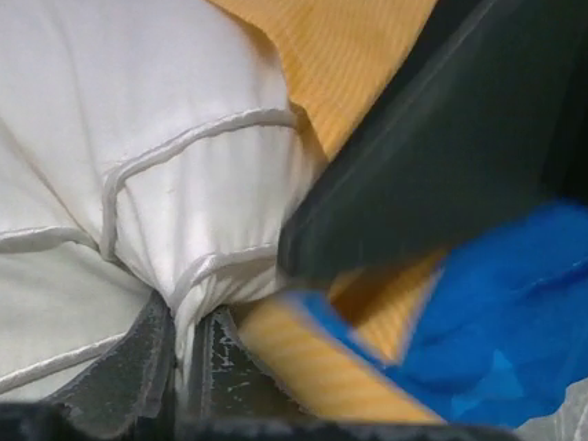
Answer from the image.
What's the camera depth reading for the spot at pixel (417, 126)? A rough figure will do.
89 millimeters
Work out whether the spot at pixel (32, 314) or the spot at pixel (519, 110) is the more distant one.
the spot at pixel (32, 314)
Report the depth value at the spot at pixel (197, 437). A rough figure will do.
34 millimeters
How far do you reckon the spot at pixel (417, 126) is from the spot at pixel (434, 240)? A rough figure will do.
22 millimeters
